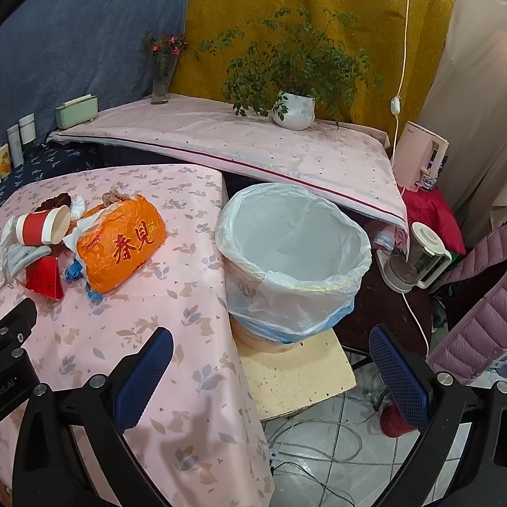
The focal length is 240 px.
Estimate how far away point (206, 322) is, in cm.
25.2
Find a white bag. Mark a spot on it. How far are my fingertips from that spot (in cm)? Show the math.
Where the fingertips would meet: at (274, 328), depth ~ 12.9 cm
White bag: at (295, 254), depth ~ 54.7 cm
Ahead = object depth - fingertip depth = 54.7 - 12.9 = 41.8 cm
Right of the fingertips ~ 5.0 cm
Down from the fingertips ~ -5.5 cm
Straight-line distance = sqrt(ahead**2 + right**2 + down**2) = sqrt(41.8**2 + 5.0**2 + (-5.5)**2) = 42.5 cm
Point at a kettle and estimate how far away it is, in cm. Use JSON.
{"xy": [415, 257], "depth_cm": 67.8}
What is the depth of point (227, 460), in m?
0.157
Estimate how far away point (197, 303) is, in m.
0.267
